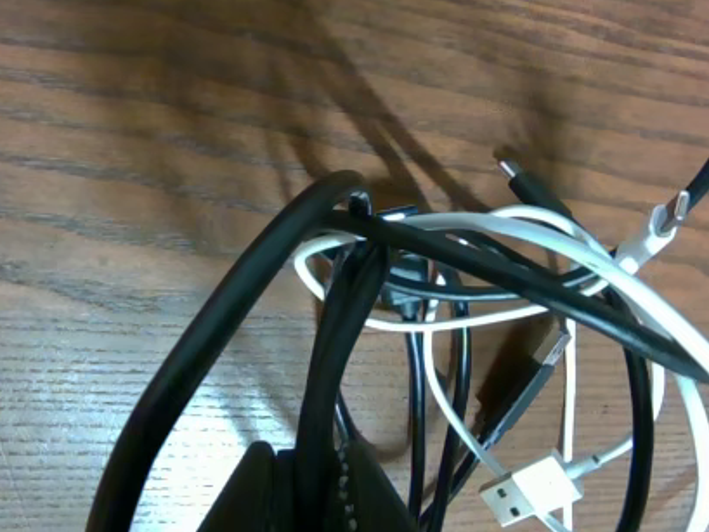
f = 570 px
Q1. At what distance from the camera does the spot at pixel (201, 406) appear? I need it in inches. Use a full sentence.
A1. In this image, the depth of the spot at pixel (201, 406) is roughly 6.7 inches.

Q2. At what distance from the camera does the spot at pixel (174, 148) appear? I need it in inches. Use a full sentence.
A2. In this image, the depth of the spot at pixel (174, 148) is roughly 5.9 inches.

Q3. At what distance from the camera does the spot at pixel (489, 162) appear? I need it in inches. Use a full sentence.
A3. In this image, the depth of the spot at pixel (489, 162) is roughly 7.1 inches.

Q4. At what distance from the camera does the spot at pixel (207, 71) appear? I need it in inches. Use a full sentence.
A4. In this image, the depth of the spot at pixel (207, 71) is roughly 5.9 inches.

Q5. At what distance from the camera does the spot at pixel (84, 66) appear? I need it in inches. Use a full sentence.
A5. In this image, the depth of the spot at pixel (84, 66) is roughly 5.5 inches.

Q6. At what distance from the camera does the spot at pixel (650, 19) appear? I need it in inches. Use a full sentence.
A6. In this image, the depth of the spot at pixel (650, 19) is roughly 7.3 inches.

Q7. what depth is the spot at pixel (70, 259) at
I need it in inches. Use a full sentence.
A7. The scene depth at the spot at pixel (70, 259) is 5.9 inches.

